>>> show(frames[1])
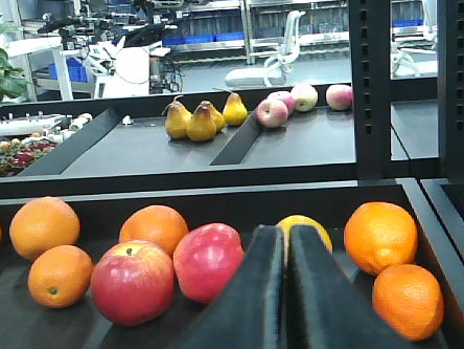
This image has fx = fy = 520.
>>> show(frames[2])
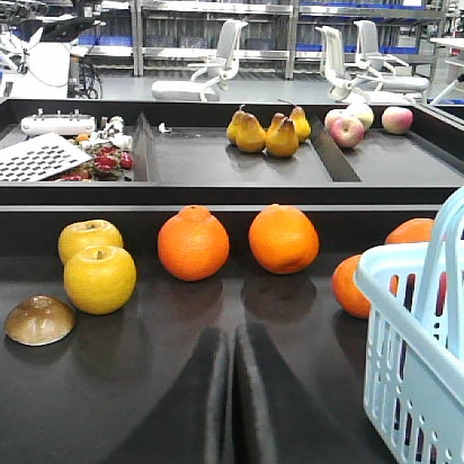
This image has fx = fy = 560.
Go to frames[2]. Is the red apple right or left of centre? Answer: right
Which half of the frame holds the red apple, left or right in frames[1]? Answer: left
